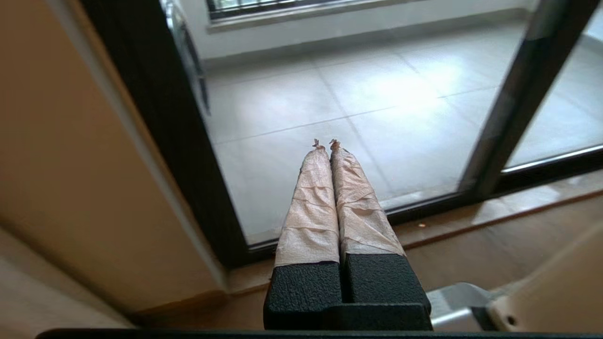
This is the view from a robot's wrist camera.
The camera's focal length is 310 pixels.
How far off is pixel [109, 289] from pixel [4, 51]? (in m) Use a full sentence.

Pixel [4, 51] and pixel [109, 289] sit about 0.517 m from each other.

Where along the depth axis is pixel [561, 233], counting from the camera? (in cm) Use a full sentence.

The distance between the lens and pixel [561, 233] is 112.3 cm.

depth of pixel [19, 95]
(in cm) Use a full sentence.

The distance from the camera to pixel [19, 95] is 36.6 cm.

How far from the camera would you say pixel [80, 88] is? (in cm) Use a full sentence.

The depth of pixel [80, 88] is 39.2 cm.

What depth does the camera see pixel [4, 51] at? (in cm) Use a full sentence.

From the lens, pixel [4, 51] is about 33.4 cm away.

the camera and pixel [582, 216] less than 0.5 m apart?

no

